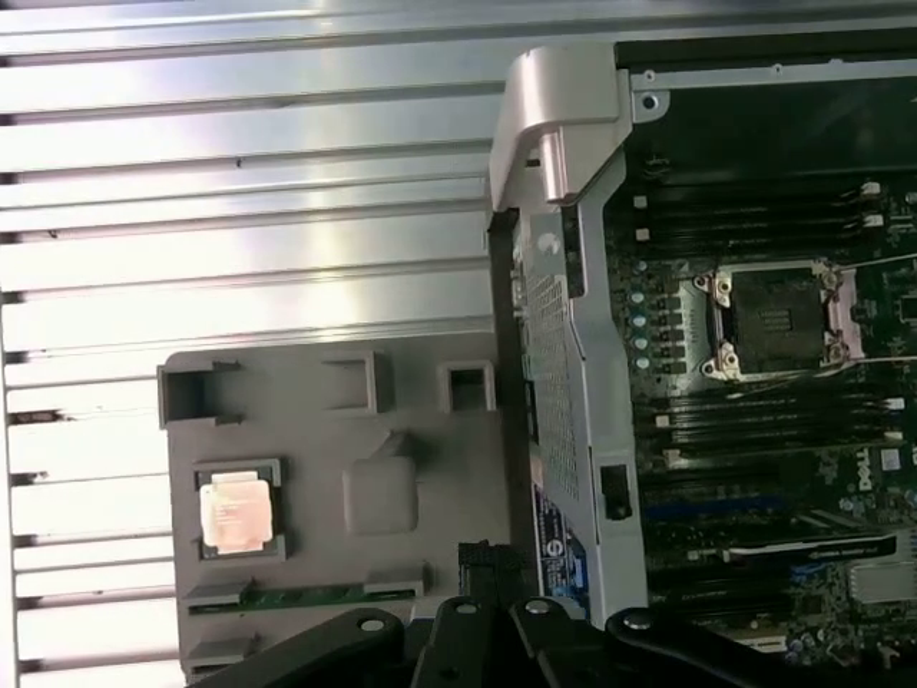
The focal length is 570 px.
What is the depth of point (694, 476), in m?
0.358
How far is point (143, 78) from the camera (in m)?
0.377
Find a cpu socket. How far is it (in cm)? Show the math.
Pixel: (778, 321)
Edges: (709, 326), (850, 314)
Size in the image = √((850 - 709)² + (326 - 314)²) = 142 px
Physical size ≈ 9.1 cm
Distance from the camera = focal length · physical size / size in the image = 570 · 9.1 / 142 = 36.5 cm
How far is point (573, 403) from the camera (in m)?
0.226
